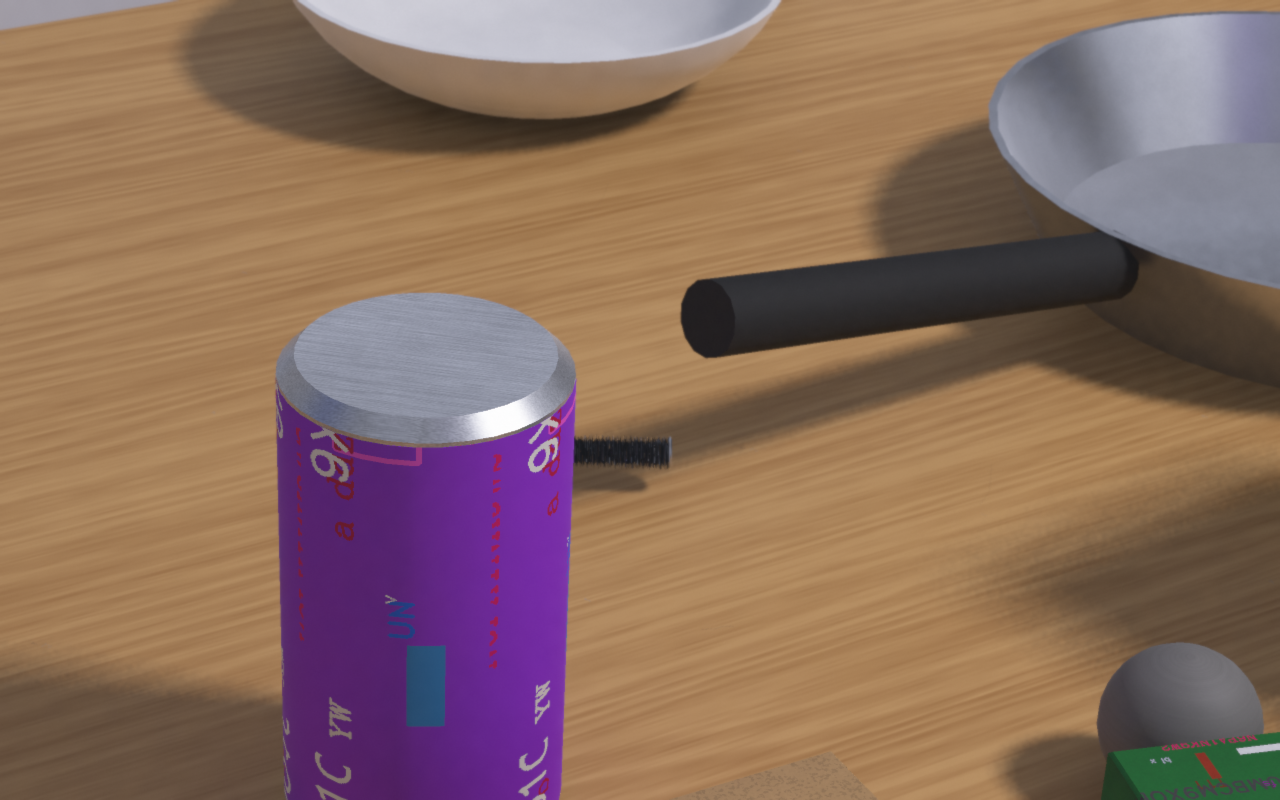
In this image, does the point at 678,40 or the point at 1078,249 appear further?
the point at 678,40

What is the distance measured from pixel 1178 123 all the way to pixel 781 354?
228 mm

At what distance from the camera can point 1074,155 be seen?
3.289 ft

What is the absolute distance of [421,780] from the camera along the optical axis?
638 mm

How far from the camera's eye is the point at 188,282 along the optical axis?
91.4cm

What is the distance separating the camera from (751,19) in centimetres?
102.0

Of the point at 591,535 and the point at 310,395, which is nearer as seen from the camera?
the point at 310,395

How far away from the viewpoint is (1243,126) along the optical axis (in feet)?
3.413

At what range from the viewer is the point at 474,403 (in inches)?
23.73

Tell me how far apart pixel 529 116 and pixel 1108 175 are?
20.8cm

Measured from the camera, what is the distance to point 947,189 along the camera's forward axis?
100.2 centimetres

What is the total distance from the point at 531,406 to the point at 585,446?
19.7cm

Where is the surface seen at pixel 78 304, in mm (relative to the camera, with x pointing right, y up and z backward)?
(-178, 30, -897)

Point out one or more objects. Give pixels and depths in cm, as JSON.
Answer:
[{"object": "can", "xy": [424, 551], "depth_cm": 60.8}]

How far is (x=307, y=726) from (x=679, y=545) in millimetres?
170

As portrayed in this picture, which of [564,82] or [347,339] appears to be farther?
[564,82]

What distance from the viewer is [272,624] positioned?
0.744 metres

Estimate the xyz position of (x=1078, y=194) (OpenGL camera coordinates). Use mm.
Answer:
(154, 72, -994)
